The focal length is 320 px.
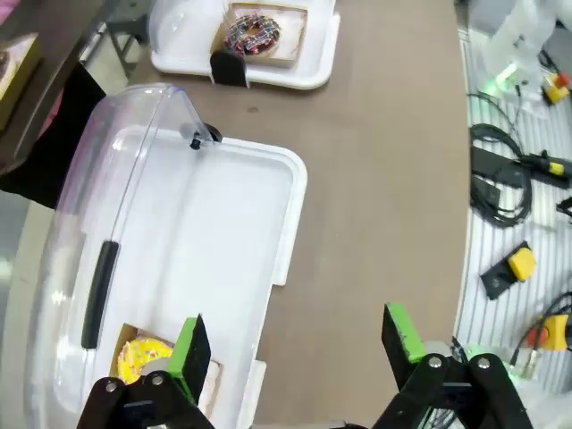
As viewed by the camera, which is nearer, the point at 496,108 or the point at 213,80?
the point at 213,80

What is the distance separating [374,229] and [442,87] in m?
0.296

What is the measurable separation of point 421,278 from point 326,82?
33.3 cm

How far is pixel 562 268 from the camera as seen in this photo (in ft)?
1.827

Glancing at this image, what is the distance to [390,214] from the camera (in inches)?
17.30

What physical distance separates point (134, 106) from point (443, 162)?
43.3cm

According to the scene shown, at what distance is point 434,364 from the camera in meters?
0.089

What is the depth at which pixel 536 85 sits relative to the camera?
0.612 meters

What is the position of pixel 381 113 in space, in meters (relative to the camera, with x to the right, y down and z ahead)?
(0.150, -0.165, 0.475)

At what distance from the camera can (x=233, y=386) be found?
0.379m

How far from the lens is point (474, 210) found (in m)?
0.590

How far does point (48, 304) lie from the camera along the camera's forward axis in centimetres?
23.3

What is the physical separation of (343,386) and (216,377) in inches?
6.55

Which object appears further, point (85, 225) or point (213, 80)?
point (213, 80)

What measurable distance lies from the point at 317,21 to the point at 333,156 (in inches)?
10.69

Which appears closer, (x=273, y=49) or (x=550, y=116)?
(x=273, y=49)

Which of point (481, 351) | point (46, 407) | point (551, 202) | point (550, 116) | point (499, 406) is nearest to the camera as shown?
point (499, 406)

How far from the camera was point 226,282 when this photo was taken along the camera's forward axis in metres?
0.413

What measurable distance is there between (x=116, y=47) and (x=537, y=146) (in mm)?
1777

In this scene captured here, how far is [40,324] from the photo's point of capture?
232 mm

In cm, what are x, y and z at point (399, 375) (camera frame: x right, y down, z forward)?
(4.3, 5.9, 10.6)

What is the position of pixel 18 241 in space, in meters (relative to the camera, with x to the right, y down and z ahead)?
(-1.456, 0.122, 1.333)

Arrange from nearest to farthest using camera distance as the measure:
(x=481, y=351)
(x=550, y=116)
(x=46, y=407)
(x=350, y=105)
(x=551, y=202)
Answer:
(x=46, y=407) < (x=350, y=105) < (x=481, y=351) < (x=551, y=202) < (x=550, y=116)
